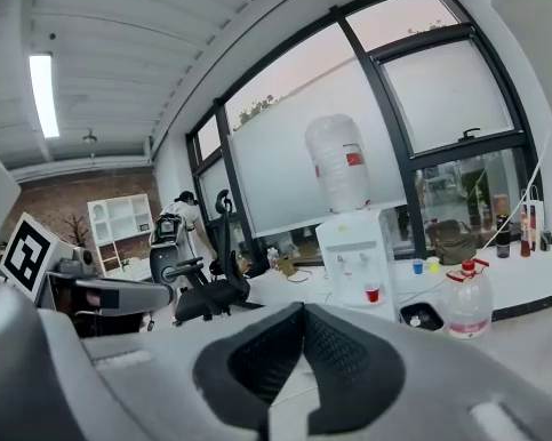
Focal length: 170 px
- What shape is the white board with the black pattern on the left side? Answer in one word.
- Square
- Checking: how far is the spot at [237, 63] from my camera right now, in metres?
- around 1.51m
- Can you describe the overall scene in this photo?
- This is an indoor room, seen through a wide-angle lens, with large dark-framed windows and a brick wall at the back. A person stands near some office chairs, and various items sit along the ledge by the windows. The gripper's jaws fill the bottom of the view.
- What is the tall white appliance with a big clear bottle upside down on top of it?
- A water dispenser
